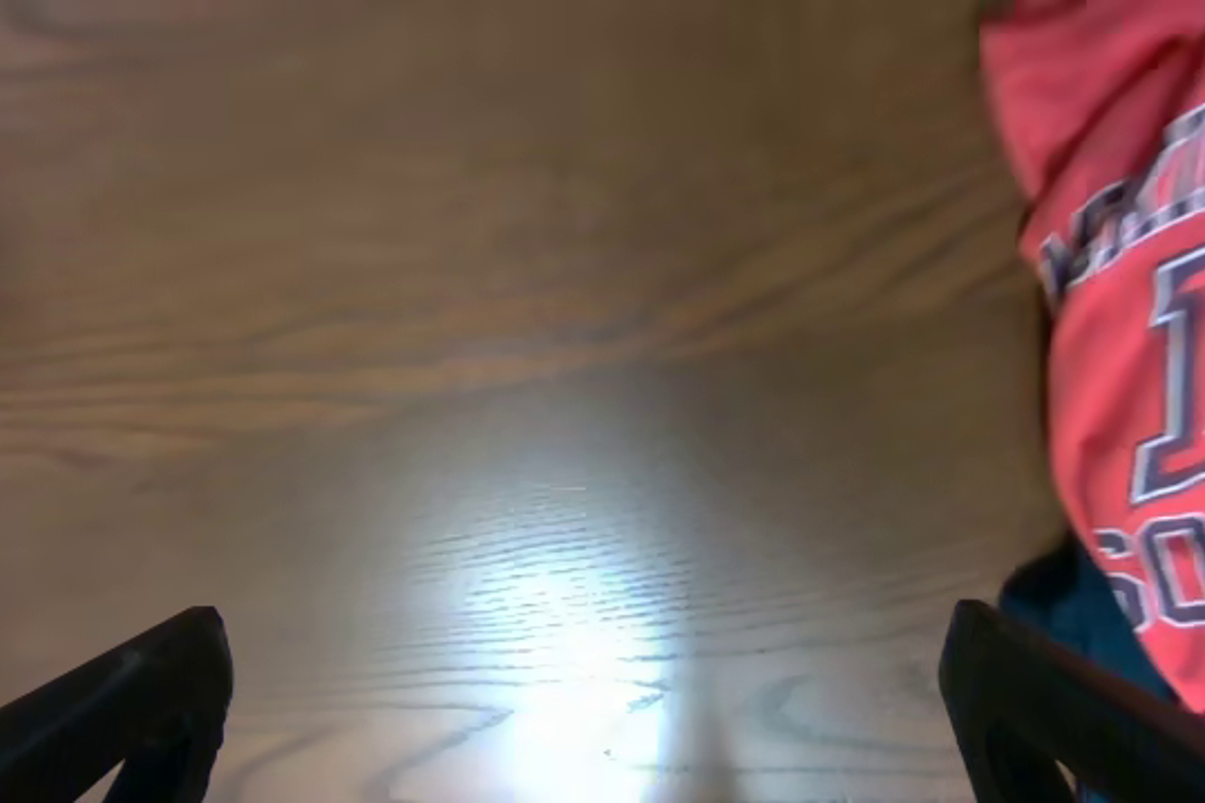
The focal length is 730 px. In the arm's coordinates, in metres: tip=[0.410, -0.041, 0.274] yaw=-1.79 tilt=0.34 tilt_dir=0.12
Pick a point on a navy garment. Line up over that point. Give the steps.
Navy garment: at (1076, 600)
Where the gripper would land: (646, 404)
Gap right in the picture: about 0.203 m
Gap up in the picture: about -0.086 m
Picture right, in the arm's axes = (cos(yaw), sin(yaw)) = (cos(-1.79), sin(-1.79)) = (-0.217, -0.976)
Picture up, in the arm's axes = (-sin(yaw), cos(yaw)) = (0.976, -0.217)
Move = gap right * picture right + gap up * picture up = 0.203 * (-0.217, -0.976) + (-0.086) * (0.976, -0.217) = (-0.128, -0.179) m
New position = tip + move = (0.410, -0.041) + (-0.128, -0.179) = (0.282, -0.220) m
Distance to move = sqrt((-0.128)^2 + (-0.179)^2) = 0.220 m
Already lined up (within 0.02 m)? 0.220 >= 0.02, so no
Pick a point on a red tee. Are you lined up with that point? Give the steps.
Red tee: at (1168, 379)
Where the gripper would land: (646, 404)
Gap right in the picture: about 0.221 m
Gap up in the picture: about 0.019 m
Picture right, in the arm's axes = (cos(yaw), sin(yaw)) = (cos(-1.79), sin(-1.79)) = (-0.217, -0.976)
Picture up, in the arm's axes = (-sin(yaw), cos(yaw)) = (0.976, -0.217)
Move = gap right * picture right + gap up * picture up = 0.221 * (-0.217, -0.976) + 0.019 * (0.976, -0.217) = (-0.029, -0.220) m
New position = tip + move = (0.410, -0.041) + (-0.029, -0.220) = (0.381, -0.261) m
Distance to move = sqrt((-0.029)^2 + (-0.220)^2) = 0.222 m
Lined up (within 0.02 m)? 0.222 >= 0.02, so no
